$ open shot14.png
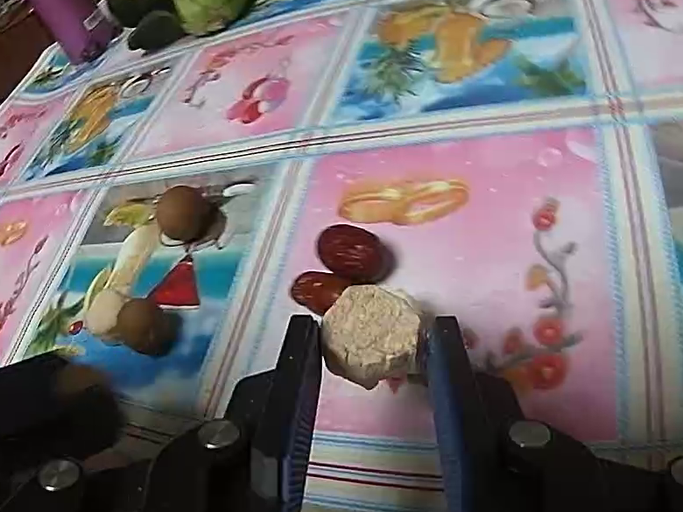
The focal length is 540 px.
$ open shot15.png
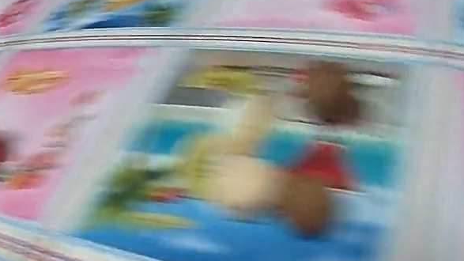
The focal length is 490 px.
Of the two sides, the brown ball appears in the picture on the right.
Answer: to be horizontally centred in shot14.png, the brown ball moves right.
